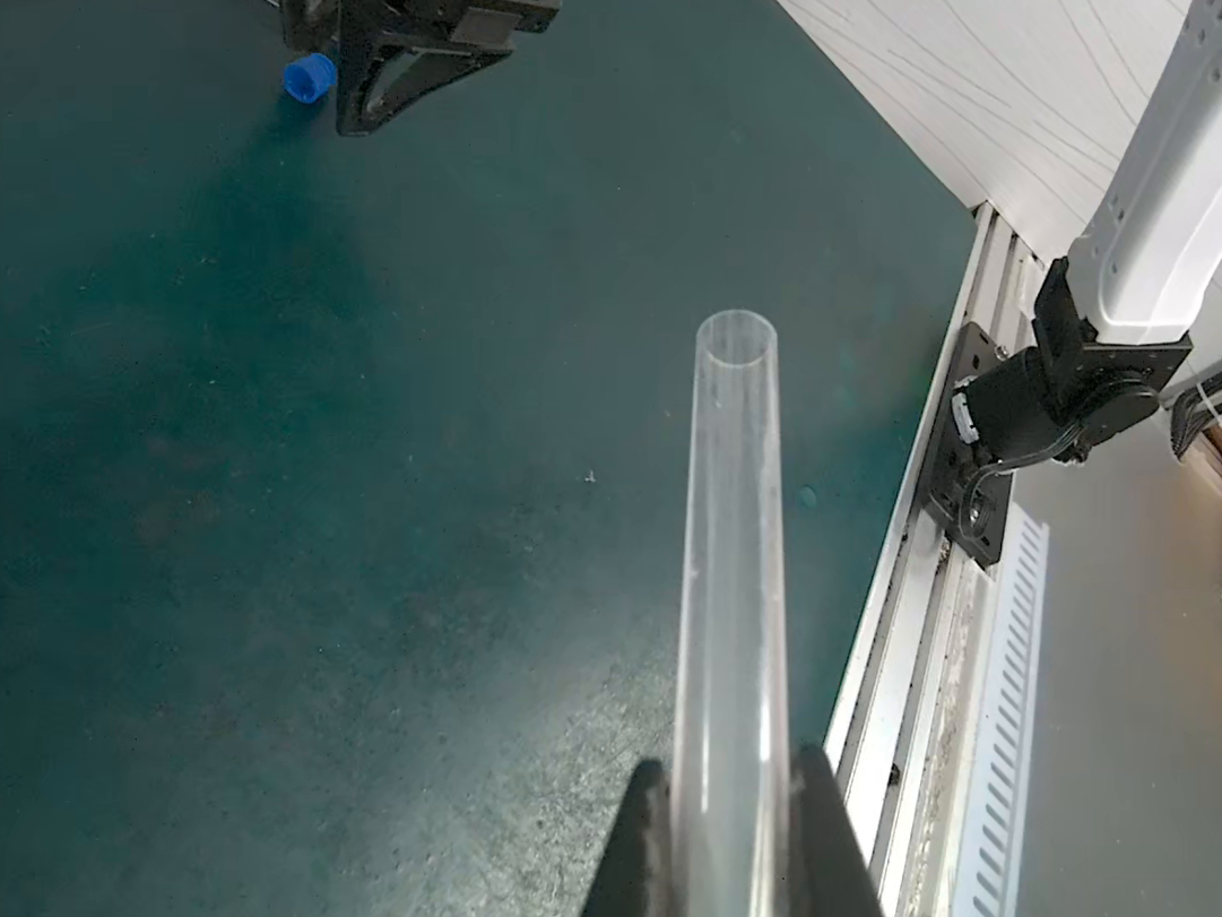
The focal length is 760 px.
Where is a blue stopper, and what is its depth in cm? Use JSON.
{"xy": [309, 78], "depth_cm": 33.6}
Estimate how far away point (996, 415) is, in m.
0.502
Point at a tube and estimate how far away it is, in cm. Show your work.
Pixel: (730, 704)
Endpoints: (678, 695), (785, 694)
Apparent size = √((785 − 678)² + (695 − 694)²) = 107 px
Actual size ≈ 1.3 cm
Depth = focal length × actual size / apparent size = 760 × 1.3 / 107 = 9.2 cm
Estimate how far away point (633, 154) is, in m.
0.469
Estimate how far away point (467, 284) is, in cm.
35.2
